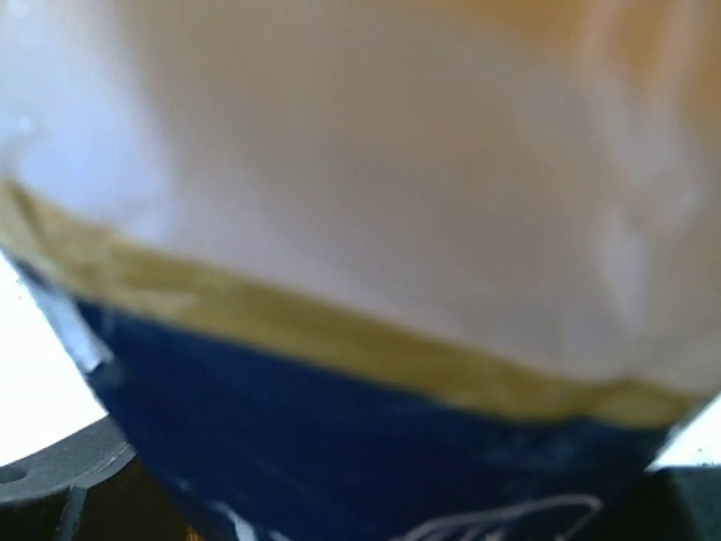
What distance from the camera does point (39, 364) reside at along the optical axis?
0.705 ft

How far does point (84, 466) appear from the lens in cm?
7.3

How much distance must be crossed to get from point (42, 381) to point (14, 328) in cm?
2.7

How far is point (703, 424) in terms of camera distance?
7.68 inches

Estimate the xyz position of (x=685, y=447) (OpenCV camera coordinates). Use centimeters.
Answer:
(10.6, 5.8, 19.2)

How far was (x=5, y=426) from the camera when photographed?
0.206 metres

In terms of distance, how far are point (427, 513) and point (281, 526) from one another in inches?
0.54

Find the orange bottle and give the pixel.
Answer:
(345, 227)

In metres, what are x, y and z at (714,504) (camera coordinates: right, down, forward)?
(0.022, 0.014, 0.036)

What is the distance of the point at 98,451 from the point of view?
0.078 metres

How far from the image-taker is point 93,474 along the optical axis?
0.223ft

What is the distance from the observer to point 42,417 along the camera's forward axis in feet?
0.677

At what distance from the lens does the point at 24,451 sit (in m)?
0.201
